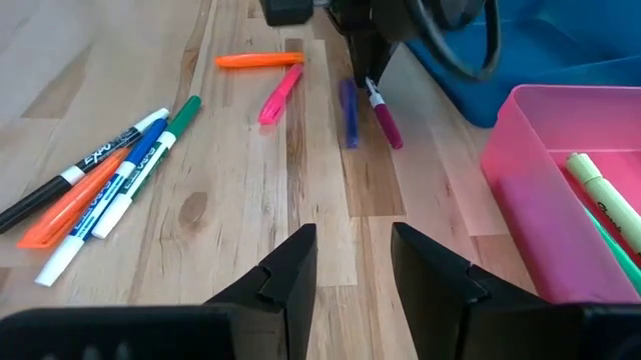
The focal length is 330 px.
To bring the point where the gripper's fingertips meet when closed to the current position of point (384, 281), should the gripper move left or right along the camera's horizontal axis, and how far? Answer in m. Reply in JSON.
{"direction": "right", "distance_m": 0.027}

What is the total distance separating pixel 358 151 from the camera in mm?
275

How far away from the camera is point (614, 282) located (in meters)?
0.161

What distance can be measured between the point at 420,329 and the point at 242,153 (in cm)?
21.0

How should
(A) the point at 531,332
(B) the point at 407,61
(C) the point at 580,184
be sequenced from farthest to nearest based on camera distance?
(B) the point at 407,61
(C) the point at 580,184
(A) the point at 531,332

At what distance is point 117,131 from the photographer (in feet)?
0.857

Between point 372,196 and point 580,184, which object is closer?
point 372,196

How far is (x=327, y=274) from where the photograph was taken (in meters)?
0.210

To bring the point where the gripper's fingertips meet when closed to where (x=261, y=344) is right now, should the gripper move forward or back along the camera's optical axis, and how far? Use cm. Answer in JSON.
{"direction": "back", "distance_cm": 6.2}

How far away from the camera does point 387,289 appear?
208 mm

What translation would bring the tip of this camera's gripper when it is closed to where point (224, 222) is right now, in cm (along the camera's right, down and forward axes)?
(-8.1, 1.1, 11.4)

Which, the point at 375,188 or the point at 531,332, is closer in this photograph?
the point at 531,332

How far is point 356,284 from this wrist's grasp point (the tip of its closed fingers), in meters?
0.110

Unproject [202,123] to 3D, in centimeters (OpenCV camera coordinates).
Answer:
(-10.6, -4.8, 27.5)

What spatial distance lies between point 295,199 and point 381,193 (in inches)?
2.60

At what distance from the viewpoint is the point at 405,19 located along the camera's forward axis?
0.197 m

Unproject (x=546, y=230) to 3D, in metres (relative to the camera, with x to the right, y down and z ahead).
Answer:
(0.141, 0.033, 0.207)

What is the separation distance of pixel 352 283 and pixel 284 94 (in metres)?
0.179

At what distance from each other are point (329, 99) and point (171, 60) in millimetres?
163

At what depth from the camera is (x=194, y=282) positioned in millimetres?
198

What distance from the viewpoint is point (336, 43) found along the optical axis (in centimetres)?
36.8

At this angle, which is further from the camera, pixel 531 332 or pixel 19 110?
pixel 19 110

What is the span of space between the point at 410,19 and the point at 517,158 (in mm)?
124

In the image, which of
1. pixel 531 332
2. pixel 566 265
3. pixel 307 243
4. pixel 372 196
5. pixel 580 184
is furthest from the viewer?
pixel 580 184

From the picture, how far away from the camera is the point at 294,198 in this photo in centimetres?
24.1

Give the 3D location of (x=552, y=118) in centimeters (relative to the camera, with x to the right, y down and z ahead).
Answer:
(18.5, -5.0, 26.3)

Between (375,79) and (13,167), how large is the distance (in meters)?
0.294
